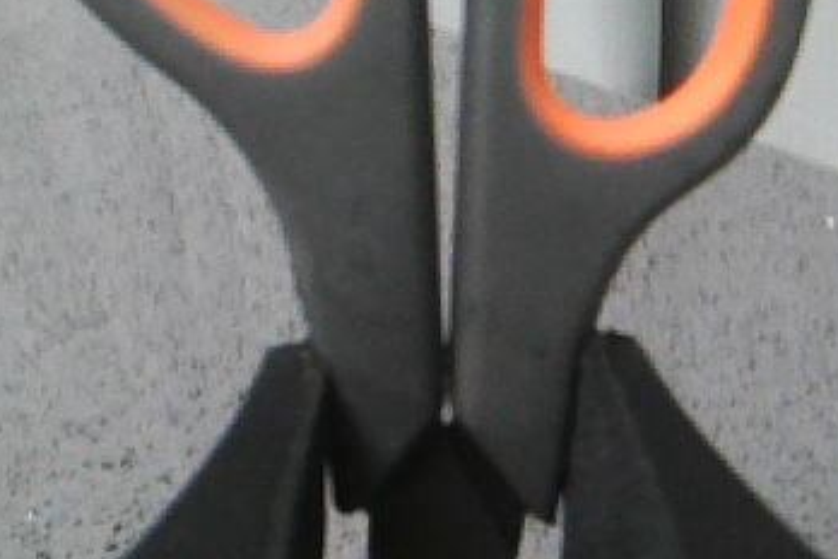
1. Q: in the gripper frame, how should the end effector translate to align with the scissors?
Move the gripper 0.1 inches right and 0.4 inches up.
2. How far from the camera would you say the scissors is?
Close to 4.1 inches.
